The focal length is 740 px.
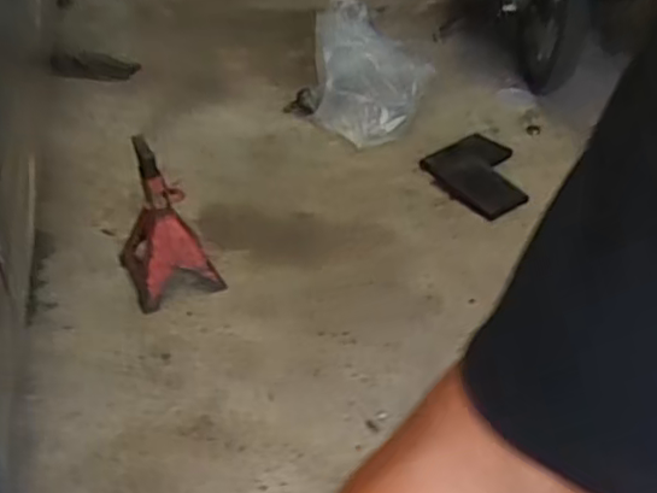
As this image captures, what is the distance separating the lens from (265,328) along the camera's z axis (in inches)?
53.49

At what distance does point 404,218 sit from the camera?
161.1 centimetres

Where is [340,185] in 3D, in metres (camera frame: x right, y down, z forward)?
(0.028, -0.141, 1.711)

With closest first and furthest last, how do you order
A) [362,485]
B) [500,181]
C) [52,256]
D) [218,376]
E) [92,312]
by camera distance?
[362,485]
[218,376]
[92,312]
[52,256]
[500,181]

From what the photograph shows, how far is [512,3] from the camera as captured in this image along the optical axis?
2.070m

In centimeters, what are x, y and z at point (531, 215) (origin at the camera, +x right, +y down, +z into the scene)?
(45.5, -7.0, 166.0)

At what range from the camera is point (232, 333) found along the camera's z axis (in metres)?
1.351

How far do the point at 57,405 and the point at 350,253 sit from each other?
62.8cm

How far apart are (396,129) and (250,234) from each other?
558mm

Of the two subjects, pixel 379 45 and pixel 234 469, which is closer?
pixel 234 469

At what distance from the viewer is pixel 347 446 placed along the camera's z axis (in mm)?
1166

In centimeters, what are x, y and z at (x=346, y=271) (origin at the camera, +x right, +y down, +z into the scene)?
(3.6, 5.1, 147.3)

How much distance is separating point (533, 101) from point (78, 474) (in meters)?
1.472

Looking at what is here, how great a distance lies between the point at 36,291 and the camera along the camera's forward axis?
4.702ft

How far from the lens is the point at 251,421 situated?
3.944 ft

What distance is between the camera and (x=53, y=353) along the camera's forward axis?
1.314 m

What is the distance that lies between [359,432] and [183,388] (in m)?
0.309

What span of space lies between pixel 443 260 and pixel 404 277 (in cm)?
10.6

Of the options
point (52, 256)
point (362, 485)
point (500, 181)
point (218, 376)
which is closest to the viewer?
point (362, 485)

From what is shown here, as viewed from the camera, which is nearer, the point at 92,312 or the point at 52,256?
the point at 92,312

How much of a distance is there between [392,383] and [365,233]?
1.372 feet

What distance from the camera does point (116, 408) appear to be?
1218mm

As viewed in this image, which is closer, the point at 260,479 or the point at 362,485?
the point at 362,485
